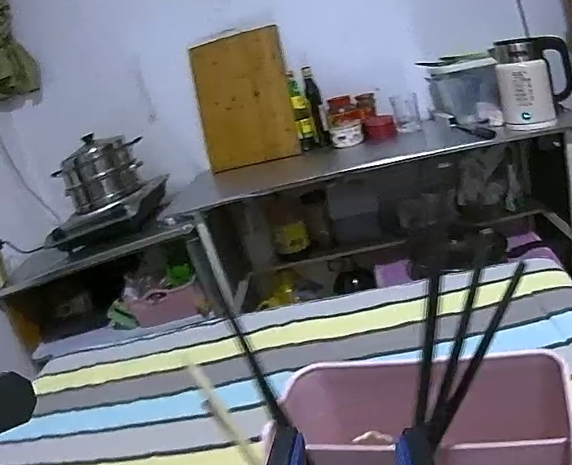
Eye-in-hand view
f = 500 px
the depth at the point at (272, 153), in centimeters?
161.6 cm.
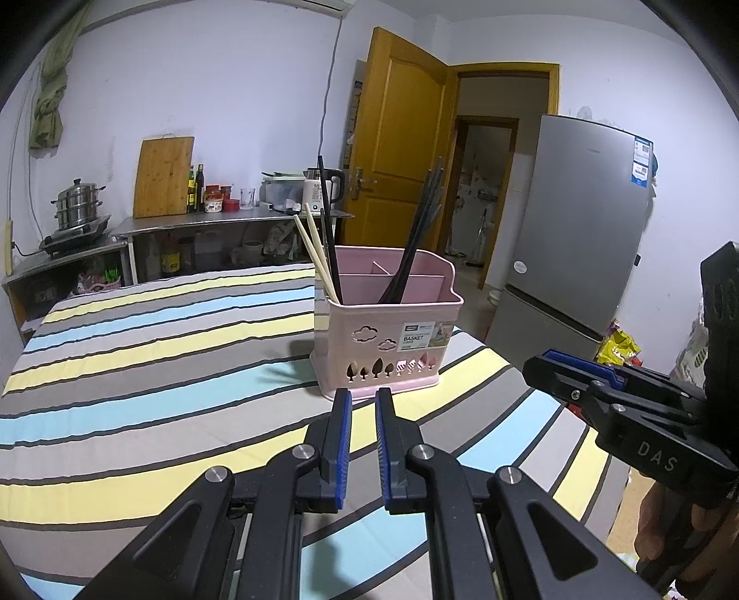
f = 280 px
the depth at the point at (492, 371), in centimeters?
36.7 cm.
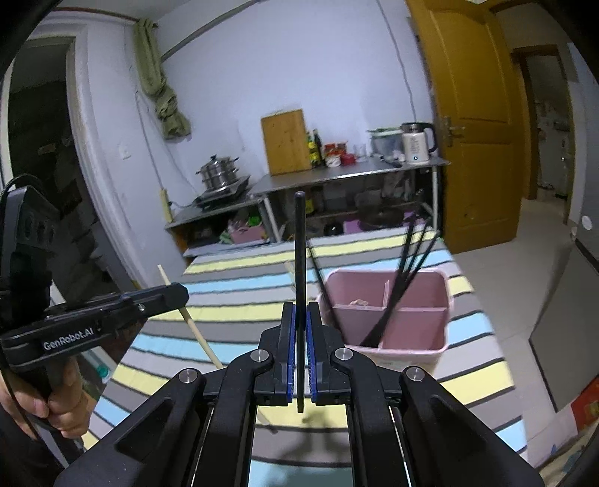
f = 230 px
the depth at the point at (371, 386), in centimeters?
6.2 cm.
